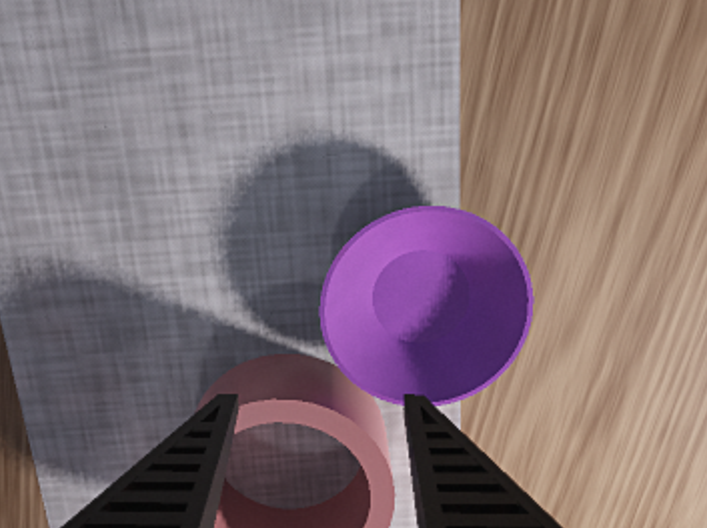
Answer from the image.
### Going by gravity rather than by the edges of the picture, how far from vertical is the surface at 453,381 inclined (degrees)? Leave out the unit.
47

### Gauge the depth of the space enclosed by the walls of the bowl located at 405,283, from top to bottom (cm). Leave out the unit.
1.9

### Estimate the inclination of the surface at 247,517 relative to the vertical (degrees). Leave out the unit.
0

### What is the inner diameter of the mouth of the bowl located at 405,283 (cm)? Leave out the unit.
8.7

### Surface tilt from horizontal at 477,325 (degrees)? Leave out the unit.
41

